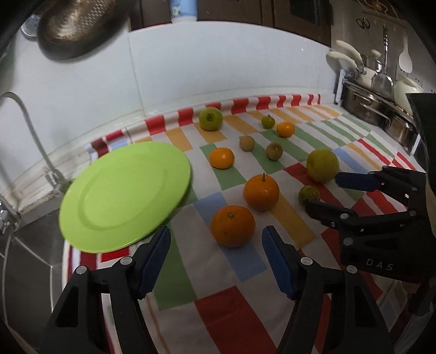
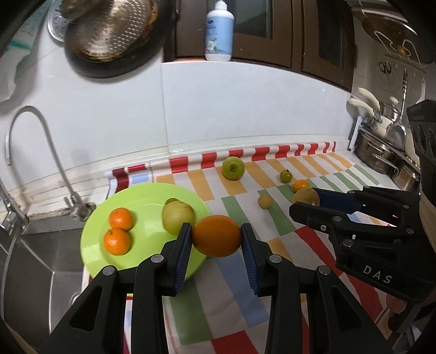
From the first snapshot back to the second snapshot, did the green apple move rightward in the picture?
no

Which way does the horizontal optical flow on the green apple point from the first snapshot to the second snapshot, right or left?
left

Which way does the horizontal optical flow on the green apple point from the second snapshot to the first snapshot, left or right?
right

